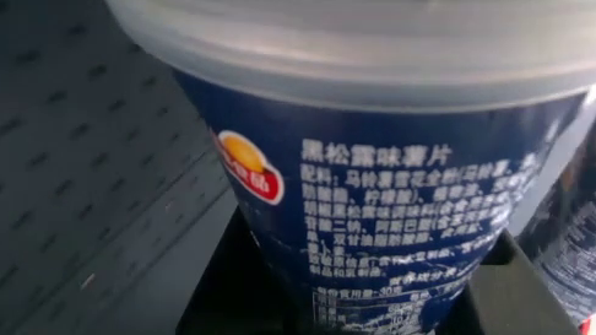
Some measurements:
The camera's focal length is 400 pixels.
What is the Euclidean distance between pixel column 48, row 183 and pixel column 129, row 100? [m] 0.06 m
Work out whether pixel column 112, row 144 or pixel column 144, row 217 is the more distant one. pixel column 144, row 217
Tell me the distance between the camera and pixel column 69, row 49. [m] 0.20 m
How far is pixel column 167, row 291 from where the picture was taken? [m] 0.30 m
Which object, pixel column 129, row 100 or pixel column 570, row 190, has more distance to the camera? pixel column 129, row 100
does pixel column 48, row 183 sit further than 0.1 m away from the lens
Write 1 for yes and 0 for no. 1
